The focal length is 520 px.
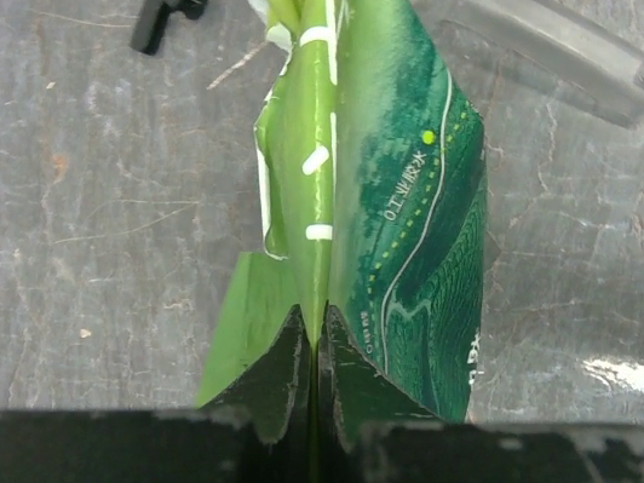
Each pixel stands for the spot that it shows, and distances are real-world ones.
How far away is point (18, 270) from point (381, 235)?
1.142 feet

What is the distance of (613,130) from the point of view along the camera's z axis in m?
0.275

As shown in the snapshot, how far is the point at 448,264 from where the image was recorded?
8.25 inches

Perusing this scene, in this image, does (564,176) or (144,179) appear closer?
(564,176)

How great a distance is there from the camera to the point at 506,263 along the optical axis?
0.294m

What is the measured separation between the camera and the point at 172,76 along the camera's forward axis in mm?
356

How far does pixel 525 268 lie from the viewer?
0.955ft

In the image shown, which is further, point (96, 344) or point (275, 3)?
point (96, 344)

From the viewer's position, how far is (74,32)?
14.94 inches

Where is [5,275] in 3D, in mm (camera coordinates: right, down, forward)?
(-250, 27, 410)

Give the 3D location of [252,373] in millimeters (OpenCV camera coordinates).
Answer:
(-13, 24, 95)

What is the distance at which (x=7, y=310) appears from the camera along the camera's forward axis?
0.411 metres

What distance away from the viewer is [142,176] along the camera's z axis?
36.6 centimetres

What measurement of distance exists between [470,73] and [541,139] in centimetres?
5.5

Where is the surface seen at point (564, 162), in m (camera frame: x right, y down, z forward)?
(0.132, -0.043, 0.283)

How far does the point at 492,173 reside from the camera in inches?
11.60

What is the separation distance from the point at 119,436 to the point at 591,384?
30.5cm

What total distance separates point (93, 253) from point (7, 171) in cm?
10.2

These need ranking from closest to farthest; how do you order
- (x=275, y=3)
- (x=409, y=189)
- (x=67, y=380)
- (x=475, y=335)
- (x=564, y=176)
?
(x=275, y=3)
(x=409, y=189)
(x=475, y=335)
(x=564, y=176)
(x=67, y=380)

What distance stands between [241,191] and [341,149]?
19.6 centimetres

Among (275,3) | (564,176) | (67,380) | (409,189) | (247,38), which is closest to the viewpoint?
(275,3)

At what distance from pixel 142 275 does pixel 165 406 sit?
94mm

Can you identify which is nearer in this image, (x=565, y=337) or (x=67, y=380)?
(x=565, y=337)
